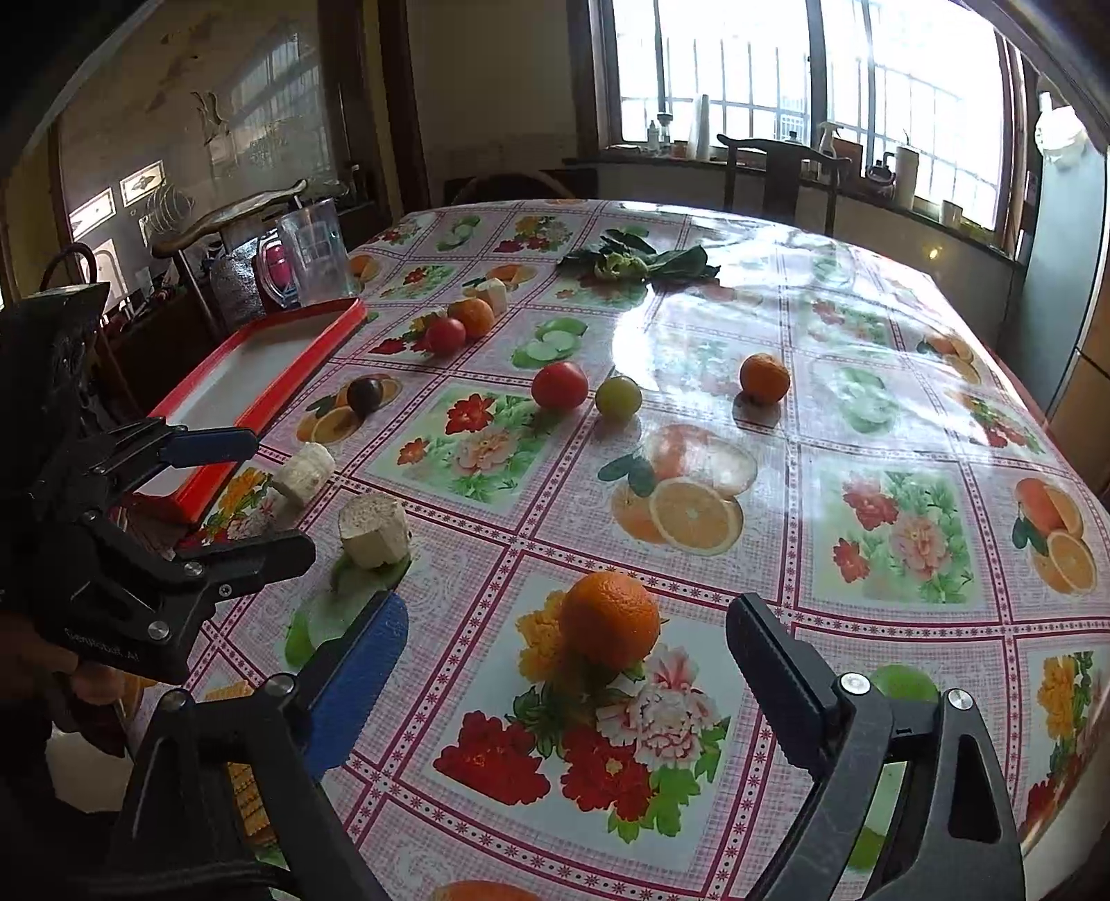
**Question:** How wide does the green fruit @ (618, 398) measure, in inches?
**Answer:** 1.0in

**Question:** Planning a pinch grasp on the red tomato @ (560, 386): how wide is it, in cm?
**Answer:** 3.4cm

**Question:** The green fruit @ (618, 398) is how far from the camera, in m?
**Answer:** 0.243m

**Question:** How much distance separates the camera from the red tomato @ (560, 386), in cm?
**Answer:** 24.8cm

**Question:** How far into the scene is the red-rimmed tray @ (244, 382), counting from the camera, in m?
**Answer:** 0.352m

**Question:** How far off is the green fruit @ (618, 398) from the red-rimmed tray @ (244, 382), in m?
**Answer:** 0.393m

